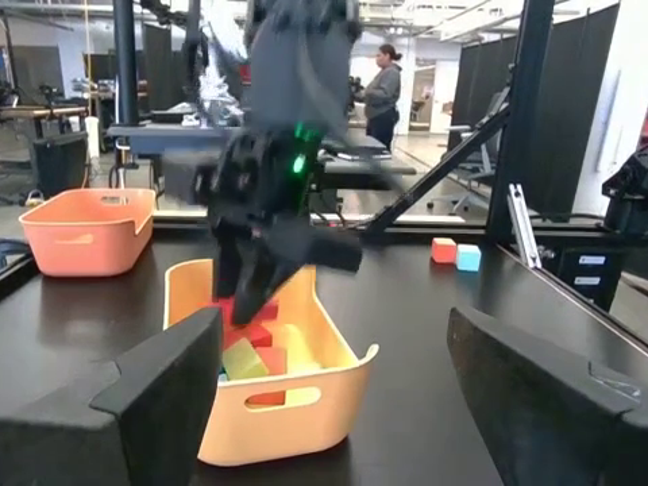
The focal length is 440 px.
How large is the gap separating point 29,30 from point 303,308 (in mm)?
4865

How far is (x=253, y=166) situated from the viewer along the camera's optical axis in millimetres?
293

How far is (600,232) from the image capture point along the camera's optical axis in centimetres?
88.4

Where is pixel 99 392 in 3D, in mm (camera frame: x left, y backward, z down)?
(33, -61, 22)

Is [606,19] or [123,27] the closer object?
[123,27]

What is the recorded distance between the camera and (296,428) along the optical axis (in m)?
0.278

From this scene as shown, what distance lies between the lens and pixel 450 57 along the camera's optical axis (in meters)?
4.128

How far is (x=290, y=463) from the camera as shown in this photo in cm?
30.1

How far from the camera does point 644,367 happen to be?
1.486ft

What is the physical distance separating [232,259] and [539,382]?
0.308 meters

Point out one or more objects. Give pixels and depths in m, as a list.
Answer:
- yellow bin [266,392]: 0.257 m

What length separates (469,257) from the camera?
68.4 cm

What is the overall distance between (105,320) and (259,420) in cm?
28.7

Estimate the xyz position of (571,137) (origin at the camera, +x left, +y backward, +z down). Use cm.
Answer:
(-162.8, -297.1, -69.9)

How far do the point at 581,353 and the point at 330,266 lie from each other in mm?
340

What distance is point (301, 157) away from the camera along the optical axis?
30.1cm

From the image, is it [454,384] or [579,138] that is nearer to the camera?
[454,384]

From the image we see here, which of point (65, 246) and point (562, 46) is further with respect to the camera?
point (562, 46)
